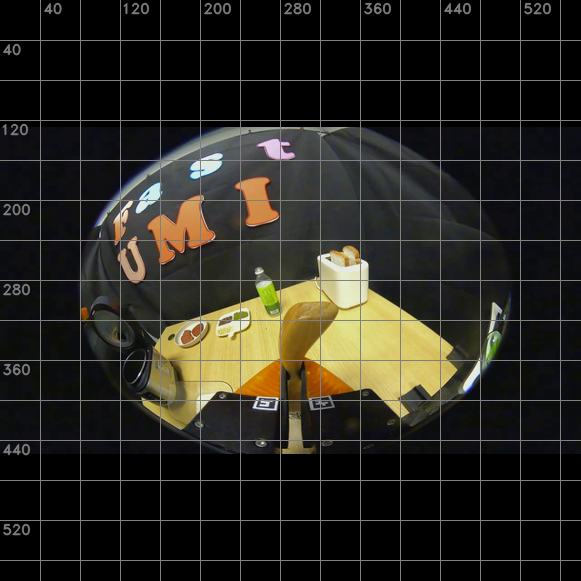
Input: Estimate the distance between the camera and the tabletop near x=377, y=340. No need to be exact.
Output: 12 inches
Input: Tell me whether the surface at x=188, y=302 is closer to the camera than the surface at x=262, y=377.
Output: no
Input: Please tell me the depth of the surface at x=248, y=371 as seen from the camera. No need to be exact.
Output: 13 inches
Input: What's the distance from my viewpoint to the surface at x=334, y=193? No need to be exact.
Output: 23 inches
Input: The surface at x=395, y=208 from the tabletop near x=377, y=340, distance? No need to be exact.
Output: 26 inches
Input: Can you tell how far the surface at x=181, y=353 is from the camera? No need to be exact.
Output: 17 inches
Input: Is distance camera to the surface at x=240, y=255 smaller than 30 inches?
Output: yes
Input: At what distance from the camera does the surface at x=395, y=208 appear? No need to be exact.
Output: 17 inches
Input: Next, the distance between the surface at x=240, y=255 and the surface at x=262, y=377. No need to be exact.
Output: 26 inches
